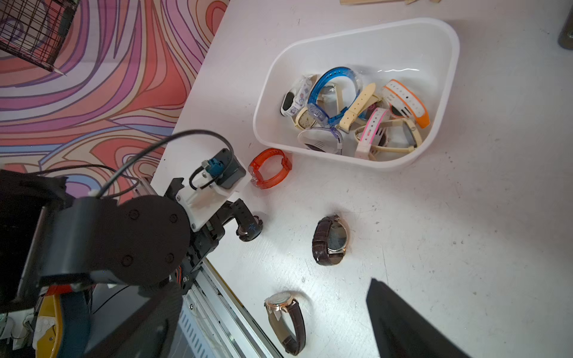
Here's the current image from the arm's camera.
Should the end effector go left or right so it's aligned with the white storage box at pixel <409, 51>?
Right

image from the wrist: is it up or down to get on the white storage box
Up

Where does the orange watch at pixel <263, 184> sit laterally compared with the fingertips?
Left by 0.028 meters

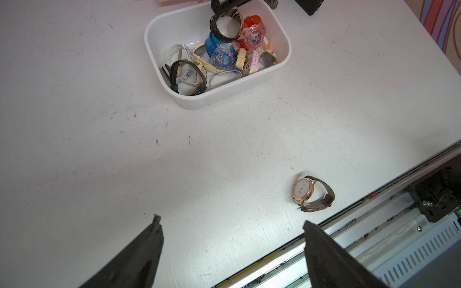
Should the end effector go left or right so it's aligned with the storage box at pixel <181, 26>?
Left

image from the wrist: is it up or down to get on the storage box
Up

